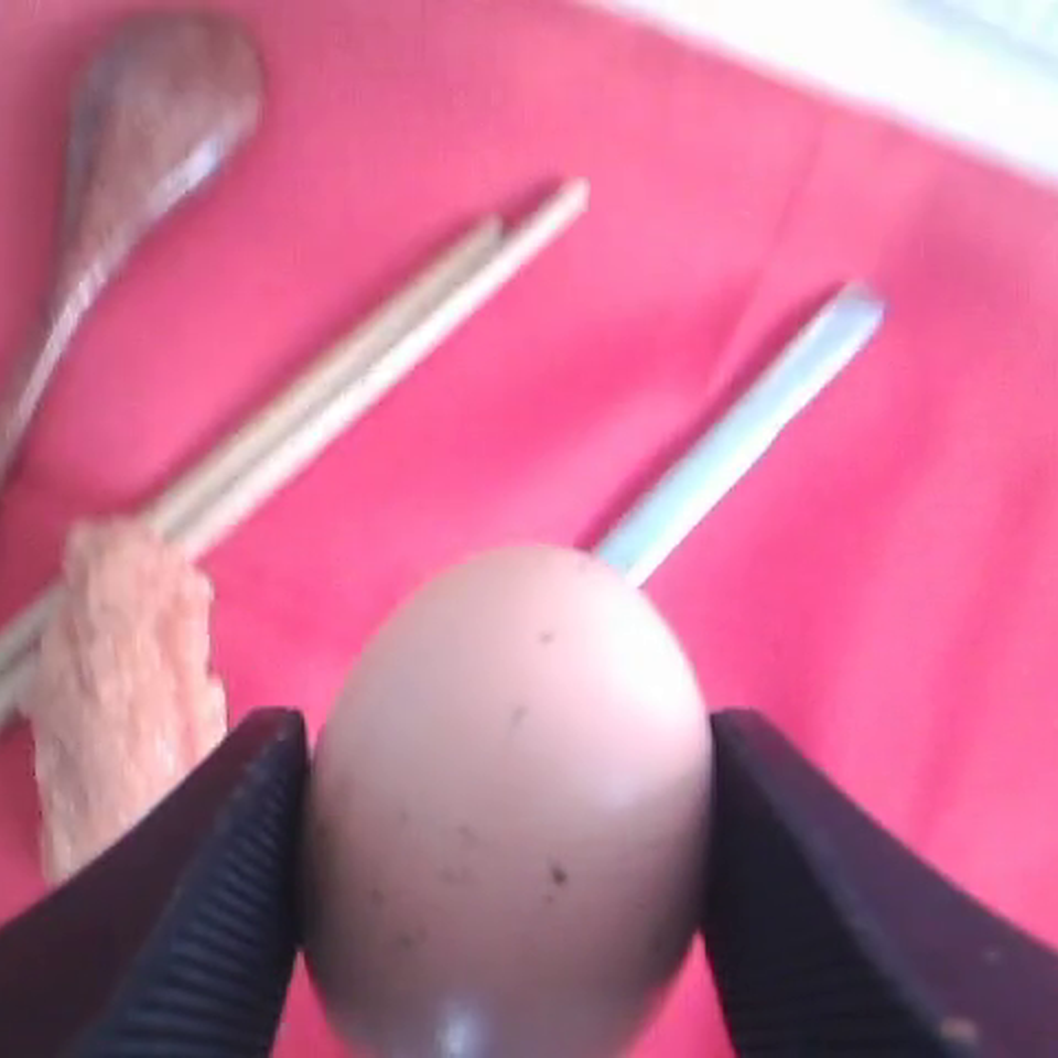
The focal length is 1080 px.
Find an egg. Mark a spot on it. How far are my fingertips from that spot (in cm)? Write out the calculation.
Where the fingertips would meet: pixel (511, 791), depth: about 12.0 cm
Egg: pixel (510, 799), depth: about 9.5 cm
Ahead = object depth - fingertip depth = 9.5 - 12.0 = -2.5 cm
Right of the fingertips: about 0.0 cm
Down from the fingertips: about -0.6 cm
Total distance = sqrt(ahead^2 + right^2 + down^2) = sqrt((-2.5)^2 + 0.0^2 + (-0.6)^2) = 2.6 cm
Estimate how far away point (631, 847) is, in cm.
9.8
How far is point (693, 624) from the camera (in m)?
0.215
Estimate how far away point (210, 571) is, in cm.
22.0
